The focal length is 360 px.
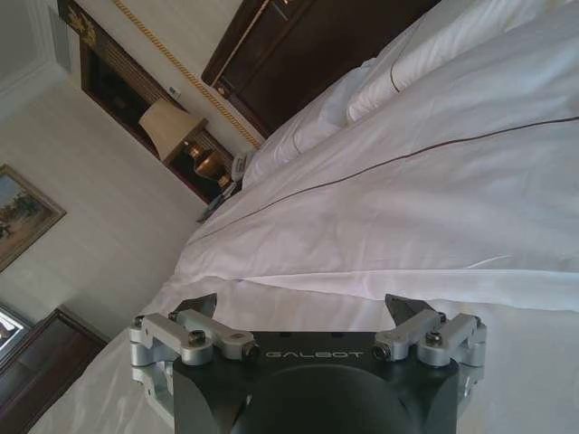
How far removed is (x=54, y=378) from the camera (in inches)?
97.44

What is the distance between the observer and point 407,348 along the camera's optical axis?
122 mm

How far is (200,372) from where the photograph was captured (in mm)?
112

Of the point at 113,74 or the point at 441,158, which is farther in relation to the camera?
the point at 113,74

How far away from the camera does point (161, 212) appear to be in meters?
3.461

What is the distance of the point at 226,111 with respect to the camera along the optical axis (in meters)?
2.246

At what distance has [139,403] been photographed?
696mm

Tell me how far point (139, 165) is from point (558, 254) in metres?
3.611

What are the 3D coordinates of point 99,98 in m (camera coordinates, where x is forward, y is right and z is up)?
(3.243, -1.716, 1.123)

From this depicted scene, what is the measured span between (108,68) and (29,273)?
1.838m

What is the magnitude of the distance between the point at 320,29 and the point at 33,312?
3.040 m

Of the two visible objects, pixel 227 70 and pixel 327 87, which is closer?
pixel 327 87

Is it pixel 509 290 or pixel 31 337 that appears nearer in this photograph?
pixel 509 290

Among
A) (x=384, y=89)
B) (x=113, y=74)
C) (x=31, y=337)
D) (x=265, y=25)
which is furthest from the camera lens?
(x=113, y=74)

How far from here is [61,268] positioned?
117.83 inches

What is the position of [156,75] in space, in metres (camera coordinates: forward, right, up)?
(2.384, -0.873, 0.977)

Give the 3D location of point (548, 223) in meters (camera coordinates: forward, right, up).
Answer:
(0.260, 0.194, -0.003)

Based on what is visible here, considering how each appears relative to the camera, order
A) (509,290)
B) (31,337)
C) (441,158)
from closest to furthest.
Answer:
(509,290)
(441,158)
(31,337)

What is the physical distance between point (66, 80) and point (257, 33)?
254.2cm

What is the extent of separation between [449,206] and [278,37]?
1.436 metres

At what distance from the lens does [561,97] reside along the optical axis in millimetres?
344

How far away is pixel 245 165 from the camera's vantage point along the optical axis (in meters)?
2.144

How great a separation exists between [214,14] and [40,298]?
2645mm
